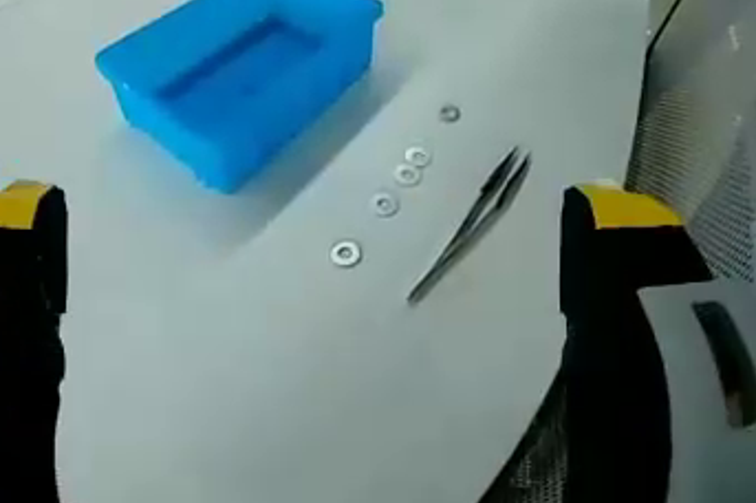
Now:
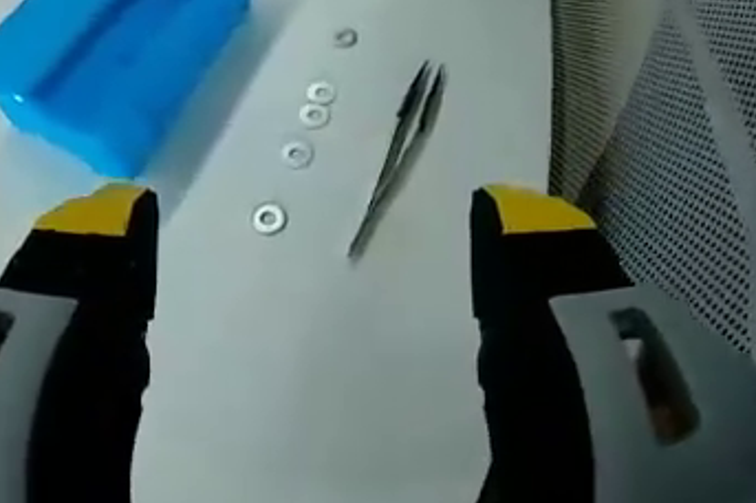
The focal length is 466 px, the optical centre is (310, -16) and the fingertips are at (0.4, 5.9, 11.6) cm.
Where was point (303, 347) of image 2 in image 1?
[347, 370]
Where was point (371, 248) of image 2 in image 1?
[430, 296]
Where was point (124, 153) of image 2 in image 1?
[231, 169]
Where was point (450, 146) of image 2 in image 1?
[521, 225]
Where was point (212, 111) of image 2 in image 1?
[317, 151]
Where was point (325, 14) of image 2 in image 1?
[435, 88]
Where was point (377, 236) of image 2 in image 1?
[438, 287]
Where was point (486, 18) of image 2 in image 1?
[577, 117]
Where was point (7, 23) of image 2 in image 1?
[144, 30]
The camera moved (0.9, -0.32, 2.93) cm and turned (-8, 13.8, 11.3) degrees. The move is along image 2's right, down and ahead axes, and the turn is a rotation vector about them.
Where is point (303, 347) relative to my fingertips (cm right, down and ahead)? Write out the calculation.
In image 1: (347, 370)
Lens distortion: too large to triangulate
Depth: about 14.6 cm
Right of the camera: about -0.3 cm
Down from the camera: about 14.7 cm
From the fingertips = (right, down, depth) - fingertips = (-0.3, 14.7, 14.6) - (0.4, 5.9, 11.6) = (-0.7, 8.8, 3.0) cm
Between the fingers? no
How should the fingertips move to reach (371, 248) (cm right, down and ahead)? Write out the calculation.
In image 1: (430, 296)
Lens distortion: too large to triangulate
Depth: about 18.0 cm
Right of the camera: about 2.7 cm
Down from the camera: about 11.6 cm
From the fingertips = (right, down, depth) - fingertips = (2.7, 11.6, 18.0) - (0.4, 5.9, 11.6) = (2.3, 5.7, 6.4) cm
Between the fingers? no
